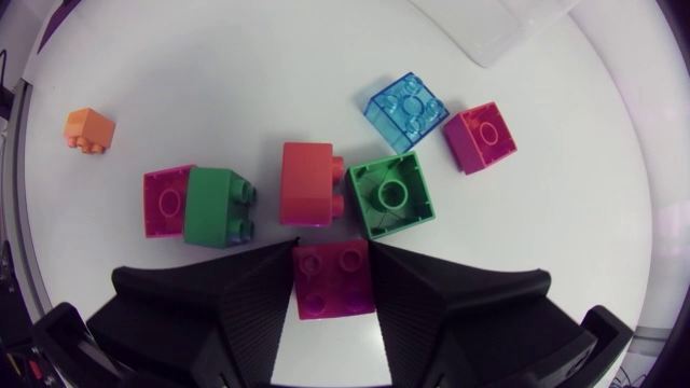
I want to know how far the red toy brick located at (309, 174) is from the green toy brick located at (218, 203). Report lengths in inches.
~1.5 inches.
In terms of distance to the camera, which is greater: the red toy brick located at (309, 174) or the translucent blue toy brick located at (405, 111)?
The translucent blue toy brick.
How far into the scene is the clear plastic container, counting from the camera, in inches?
~6.2 inches.
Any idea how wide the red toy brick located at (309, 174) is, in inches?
~0.8 inches.
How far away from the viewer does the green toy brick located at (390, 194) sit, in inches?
~4.2 inches.
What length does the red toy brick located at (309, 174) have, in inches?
~1.2 inches.
